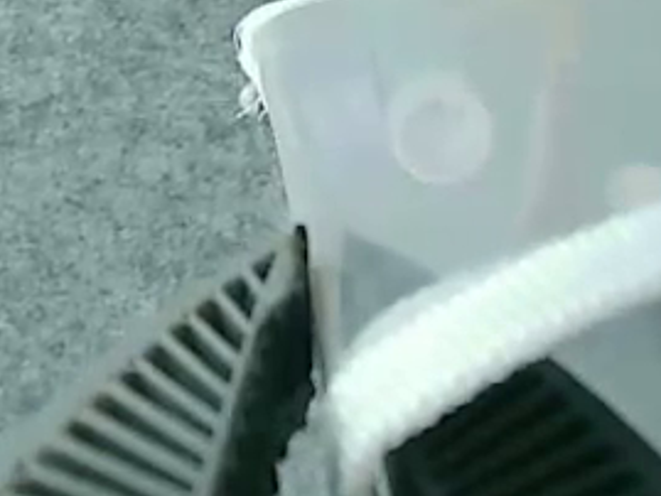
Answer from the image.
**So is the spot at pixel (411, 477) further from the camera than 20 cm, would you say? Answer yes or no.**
no

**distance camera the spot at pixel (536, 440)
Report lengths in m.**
0.10 m

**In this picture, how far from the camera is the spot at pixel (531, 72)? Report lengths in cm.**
26 cm

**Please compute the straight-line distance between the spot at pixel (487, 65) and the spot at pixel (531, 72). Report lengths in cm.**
1 cm

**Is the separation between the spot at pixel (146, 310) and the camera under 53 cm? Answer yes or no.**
yes

